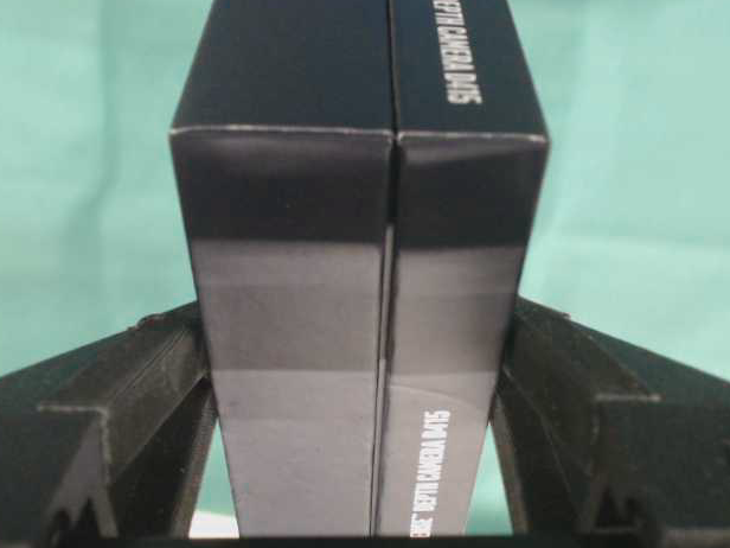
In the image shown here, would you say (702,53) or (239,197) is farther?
(702,53)

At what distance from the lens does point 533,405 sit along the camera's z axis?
117mm

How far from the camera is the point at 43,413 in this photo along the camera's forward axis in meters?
0.09

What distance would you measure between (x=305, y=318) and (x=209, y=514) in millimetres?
445

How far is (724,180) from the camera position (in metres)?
0.41

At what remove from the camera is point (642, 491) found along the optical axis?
0.265ft

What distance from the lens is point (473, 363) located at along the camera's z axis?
0.12 meters

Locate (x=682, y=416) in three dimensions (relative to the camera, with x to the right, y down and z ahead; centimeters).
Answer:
(3.5, 1.6, 8.6)

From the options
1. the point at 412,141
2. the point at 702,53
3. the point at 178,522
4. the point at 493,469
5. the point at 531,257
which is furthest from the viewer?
the point at 493,469

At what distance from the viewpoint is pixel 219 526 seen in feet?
1.71

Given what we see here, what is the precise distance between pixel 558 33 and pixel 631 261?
0.426ft

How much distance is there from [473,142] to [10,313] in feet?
1.49

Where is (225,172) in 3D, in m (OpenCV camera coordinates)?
(-0.017, -0.012, 0.094)

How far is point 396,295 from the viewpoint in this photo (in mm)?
112

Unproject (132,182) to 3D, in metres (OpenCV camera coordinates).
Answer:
(-0.134, -0.053, 0.443)

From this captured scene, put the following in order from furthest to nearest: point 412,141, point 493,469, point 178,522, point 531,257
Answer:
1. point 493,469
2. point 531,257
3. point 178,522
4. point 412,141

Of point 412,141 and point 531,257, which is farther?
point 531,257

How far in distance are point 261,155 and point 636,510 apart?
0.06 m

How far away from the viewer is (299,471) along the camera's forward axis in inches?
5.57

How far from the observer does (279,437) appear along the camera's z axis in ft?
0.44

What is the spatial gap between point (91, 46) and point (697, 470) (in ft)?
1.34

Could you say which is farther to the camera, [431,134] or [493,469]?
[493,469]
